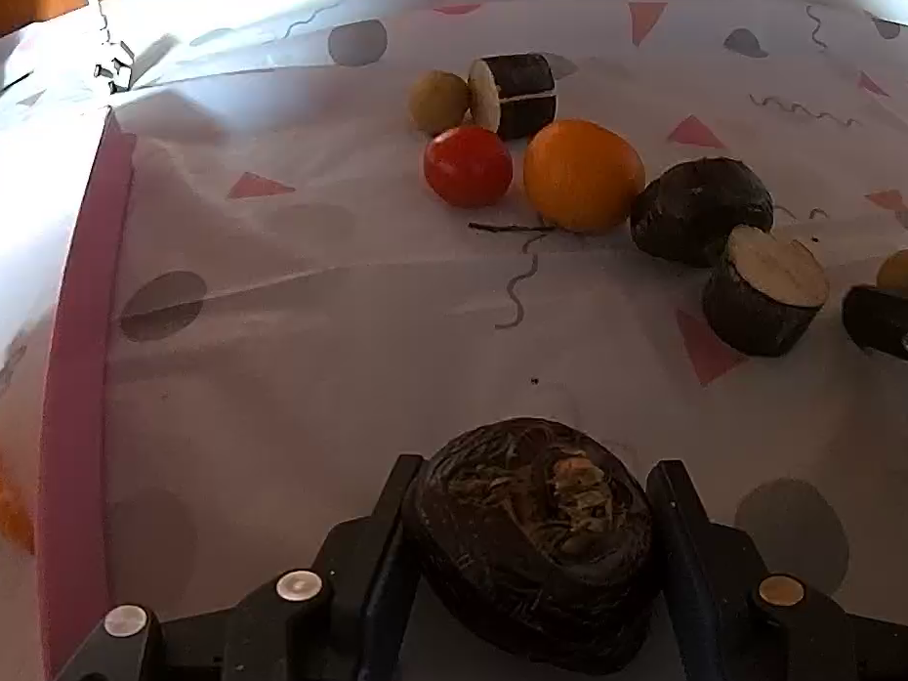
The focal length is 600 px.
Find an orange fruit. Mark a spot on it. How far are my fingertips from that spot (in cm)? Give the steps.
Where the fingertips would meet: pixel (535, 470), depth ≈ 13.1 cm
Orange fruit: pixel (583, 177), depth ≈ 18.1 cm
Forward = object depth − fingertip depth = 18.1 − 13.1 = 5.0 cm
Right of the fingertips ≈ 1.5 cm
Down from the fingertips ≈ -7.7 cm
Distance = √(forward² + right² + down²) = √(5.0² + 1.5² + (-7.7)²) = 9.3 cm
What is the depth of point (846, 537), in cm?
12.2
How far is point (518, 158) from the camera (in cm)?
23.0
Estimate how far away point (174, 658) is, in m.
0.061
